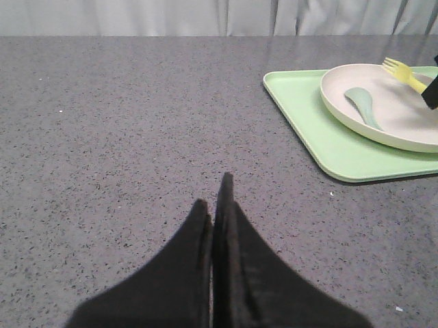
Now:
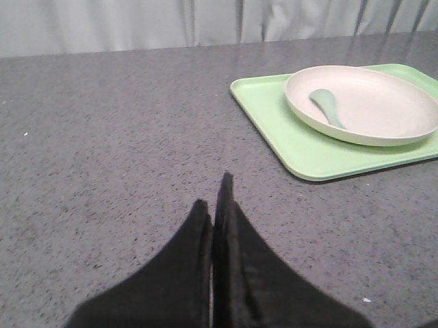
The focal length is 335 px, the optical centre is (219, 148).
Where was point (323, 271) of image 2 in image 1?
[354, 274]
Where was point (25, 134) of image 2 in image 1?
[60, 111]
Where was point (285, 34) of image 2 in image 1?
[321, 29]
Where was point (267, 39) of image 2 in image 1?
[301, 33]
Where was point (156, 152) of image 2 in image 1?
[187, 138]
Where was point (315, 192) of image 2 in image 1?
[348, 193]
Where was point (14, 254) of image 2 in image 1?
[47, 227]
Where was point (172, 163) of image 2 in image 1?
[202, 151]
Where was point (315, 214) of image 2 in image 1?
[347, 215]
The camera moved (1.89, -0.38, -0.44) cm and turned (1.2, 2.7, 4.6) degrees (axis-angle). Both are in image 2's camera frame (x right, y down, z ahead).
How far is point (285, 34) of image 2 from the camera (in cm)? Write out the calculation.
Match in image 1: (321, 29)
Lens distortion: small
Without the rotation = (321, 29) rotated by (-1.2, -2.7, -4.6) degrees = (294, 31)
Shift in x = 294 - 285 = 9 px, too small to triangulate
Estimated depth: about 80.1 cm
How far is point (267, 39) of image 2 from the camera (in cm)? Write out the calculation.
Match in image 1: (301, 33)
Lens distortion: small
Without the rotation = (301, 33) rotated by (-1.2, -2.7, -4.6) degrees = (275, 36)
Shift in x = 275 - 267 = 8 px, too small to triangulate
Estimated depth: about 79.5 cm
